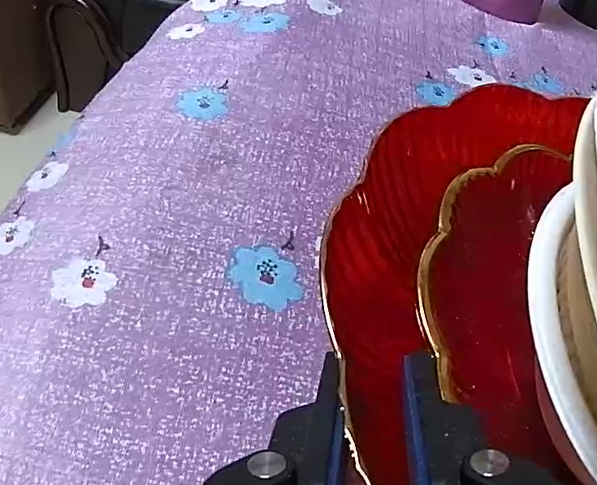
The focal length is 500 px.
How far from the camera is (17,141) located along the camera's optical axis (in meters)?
1.247

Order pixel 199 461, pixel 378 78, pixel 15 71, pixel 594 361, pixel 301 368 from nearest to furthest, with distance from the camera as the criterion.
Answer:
pixel 594 361 < pixel 199 461 < pixel 301 368 < pixel 378 78 < pixel 15 71

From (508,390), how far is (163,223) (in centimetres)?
11.7

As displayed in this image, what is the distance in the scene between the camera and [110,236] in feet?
0.516

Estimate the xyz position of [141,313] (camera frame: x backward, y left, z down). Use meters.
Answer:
(-0.141, 0.046, 0.020)

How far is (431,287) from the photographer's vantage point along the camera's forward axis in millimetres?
126

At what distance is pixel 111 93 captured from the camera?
0.209 m

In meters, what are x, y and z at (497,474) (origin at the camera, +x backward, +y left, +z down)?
(-0.068, -0.030, 0.037)

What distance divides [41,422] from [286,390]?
7.0cm

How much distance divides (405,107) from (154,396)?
0.560 ft

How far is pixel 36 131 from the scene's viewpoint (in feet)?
4.193

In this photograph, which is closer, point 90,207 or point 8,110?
point 90,207

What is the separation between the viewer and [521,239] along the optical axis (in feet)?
0.451

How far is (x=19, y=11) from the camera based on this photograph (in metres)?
1.056

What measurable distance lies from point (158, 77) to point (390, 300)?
0.506ft

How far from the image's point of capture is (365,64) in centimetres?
24.3

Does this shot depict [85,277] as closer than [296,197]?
Yes

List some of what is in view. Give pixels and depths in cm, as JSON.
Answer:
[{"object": "desk", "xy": [137, 192], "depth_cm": 17.0}]
